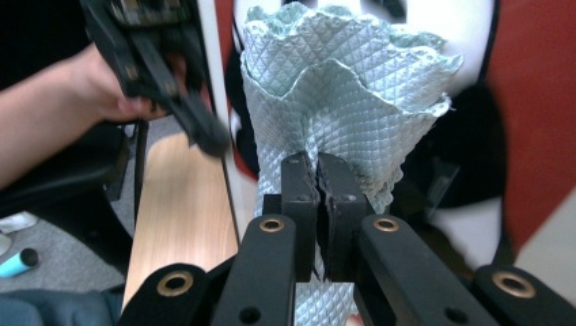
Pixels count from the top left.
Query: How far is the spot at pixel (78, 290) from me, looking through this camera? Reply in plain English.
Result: Depth: 105.8 centimetres.
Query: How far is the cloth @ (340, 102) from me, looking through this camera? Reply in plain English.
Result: Depth: 8.7 centimetres.
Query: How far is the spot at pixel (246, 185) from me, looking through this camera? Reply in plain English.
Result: Depth: 18.5 centimetres.
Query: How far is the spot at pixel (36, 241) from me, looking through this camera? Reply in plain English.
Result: Depth: 125.1 centimetres.
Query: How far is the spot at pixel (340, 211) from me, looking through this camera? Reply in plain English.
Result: Depth: 7.5 centimetres.
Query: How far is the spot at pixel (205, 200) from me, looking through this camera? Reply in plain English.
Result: Depth: 36.6 centimetres.
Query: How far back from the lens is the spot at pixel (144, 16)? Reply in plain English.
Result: It's about 19.2 centimetres away.
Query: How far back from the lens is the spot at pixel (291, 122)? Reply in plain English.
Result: 9.1 centimetres from the camera.
